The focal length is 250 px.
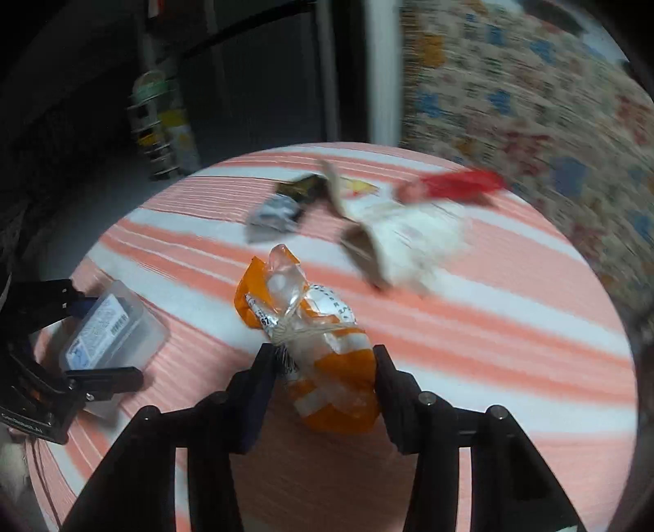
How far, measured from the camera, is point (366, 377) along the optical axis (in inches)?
3.58

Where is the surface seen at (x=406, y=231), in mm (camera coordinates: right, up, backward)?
(46, 28, -136)

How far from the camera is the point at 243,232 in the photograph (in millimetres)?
203

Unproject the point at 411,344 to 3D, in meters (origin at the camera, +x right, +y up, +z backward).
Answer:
(0.049, -0.037, -0.134)

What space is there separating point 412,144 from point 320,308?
565mm

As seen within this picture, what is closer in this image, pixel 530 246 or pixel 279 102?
pixel 530 246

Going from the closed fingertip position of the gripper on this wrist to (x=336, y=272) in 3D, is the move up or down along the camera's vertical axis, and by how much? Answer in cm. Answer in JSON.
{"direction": "up", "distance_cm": 4.2}

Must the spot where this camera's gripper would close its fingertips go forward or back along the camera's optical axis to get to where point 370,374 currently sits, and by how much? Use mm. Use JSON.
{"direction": "back", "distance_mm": 37}

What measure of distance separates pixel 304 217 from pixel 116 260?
0.212 meters

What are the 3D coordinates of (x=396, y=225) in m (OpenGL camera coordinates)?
(0.040, 0.031, -0.136)

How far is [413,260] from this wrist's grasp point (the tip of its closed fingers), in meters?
0.070

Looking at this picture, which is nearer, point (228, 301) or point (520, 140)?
point (228, 301)

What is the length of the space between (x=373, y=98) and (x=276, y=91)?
0.293 meters

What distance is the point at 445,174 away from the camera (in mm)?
203

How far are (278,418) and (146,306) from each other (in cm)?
13.9

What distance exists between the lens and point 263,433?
0.110 metres

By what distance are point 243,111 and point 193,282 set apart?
749 mm

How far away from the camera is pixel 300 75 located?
1.551 ft

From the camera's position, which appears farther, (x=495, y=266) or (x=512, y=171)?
(x=512, y=171)

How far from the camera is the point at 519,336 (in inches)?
4.97

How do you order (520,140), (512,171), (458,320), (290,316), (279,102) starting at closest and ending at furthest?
(290,316) → (458,320) → (520,140) → (512,171) → (279,102)

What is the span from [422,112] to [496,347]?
525mm

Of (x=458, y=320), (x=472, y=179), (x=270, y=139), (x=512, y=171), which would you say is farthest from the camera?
(x=270, y=139)

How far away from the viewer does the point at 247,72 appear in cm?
51.9

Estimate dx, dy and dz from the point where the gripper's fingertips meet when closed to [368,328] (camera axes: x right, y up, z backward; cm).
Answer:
(2.4, 0.9, -1.4)

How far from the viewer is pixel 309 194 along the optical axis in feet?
0.692

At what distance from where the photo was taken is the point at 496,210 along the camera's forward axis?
199 mm
